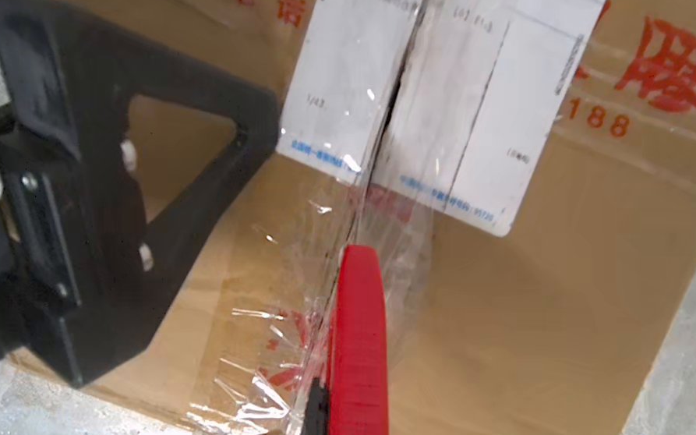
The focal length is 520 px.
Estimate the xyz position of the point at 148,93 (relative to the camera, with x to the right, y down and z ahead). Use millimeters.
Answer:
(-40, -22, 113)

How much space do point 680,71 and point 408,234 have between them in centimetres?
8.8

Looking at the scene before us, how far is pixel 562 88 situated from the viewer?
16.2 cm

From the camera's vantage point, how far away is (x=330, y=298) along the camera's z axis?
156 mm

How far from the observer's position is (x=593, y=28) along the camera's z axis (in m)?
0.163

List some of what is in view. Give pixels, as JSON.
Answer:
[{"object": "red utility knife", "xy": [352, 401]}]

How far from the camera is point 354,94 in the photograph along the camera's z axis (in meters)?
0.164

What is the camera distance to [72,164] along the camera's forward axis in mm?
98

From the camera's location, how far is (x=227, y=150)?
0.151 metres

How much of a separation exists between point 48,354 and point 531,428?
5.42 inches

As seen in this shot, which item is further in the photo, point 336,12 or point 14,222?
point 336,12

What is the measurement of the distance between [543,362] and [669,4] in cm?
10.0

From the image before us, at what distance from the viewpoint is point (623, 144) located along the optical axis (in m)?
0.163

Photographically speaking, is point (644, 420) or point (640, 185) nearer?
point (640, 185)

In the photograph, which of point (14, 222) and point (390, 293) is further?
point (390, 293)

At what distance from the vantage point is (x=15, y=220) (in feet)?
0.347

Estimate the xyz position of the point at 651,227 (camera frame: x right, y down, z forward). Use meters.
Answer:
(0.091, 0.004, 0.162)
